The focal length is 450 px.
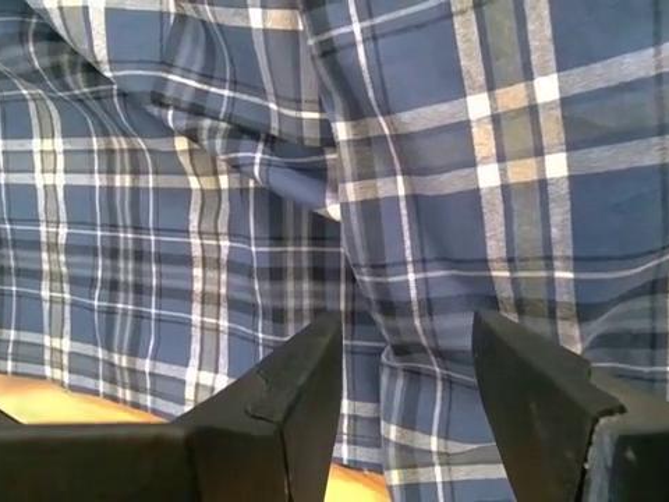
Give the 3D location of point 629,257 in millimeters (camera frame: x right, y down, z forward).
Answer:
(84, 2, 122)

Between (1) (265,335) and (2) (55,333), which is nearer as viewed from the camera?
(1) (265,335)

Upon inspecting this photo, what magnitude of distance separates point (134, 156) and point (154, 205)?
25 millimetres

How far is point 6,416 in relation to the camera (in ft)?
1.008

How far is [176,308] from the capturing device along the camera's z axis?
0.746 ft

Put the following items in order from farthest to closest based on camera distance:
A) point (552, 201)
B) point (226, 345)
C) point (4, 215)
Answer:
point (4, 215)
point (226, 345)
point (552, 201)

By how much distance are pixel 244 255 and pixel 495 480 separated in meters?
0.134

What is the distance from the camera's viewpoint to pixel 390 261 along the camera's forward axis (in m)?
0.147

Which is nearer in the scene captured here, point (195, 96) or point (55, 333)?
point (195, 96)

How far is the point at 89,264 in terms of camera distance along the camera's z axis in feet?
0.819

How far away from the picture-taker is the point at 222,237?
0.209 m

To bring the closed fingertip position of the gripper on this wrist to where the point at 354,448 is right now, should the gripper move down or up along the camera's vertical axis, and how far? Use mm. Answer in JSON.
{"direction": "down", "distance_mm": 65}

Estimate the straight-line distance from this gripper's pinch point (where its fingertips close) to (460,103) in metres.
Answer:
0.063

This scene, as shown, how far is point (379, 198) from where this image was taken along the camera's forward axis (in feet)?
0.469

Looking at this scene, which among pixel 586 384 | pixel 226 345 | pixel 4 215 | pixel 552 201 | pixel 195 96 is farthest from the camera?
pixel 4 215

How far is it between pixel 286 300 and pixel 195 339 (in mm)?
58

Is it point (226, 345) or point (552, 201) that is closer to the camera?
point (552, 201)

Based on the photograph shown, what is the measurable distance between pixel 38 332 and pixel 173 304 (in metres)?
0.113

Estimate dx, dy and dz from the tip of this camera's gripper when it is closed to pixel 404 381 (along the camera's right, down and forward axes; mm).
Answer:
(8, 29, 58)

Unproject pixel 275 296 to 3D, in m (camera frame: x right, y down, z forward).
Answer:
(-0.025, 0.020, 0.199)

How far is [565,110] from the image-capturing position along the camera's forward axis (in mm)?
114

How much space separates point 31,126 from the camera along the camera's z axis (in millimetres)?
251

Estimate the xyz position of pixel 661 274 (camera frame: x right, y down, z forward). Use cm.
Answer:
(9.8, 0.7, 12.7)

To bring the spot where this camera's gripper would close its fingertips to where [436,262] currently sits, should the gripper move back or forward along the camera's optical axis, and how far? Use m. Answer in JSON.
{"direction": "forward", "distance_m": 0.035}

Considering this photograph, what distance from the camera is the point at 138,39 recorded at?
0.562 ft

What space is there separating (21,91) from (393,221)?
0.223 m

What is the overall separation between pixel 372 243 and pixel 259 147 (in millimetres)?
59
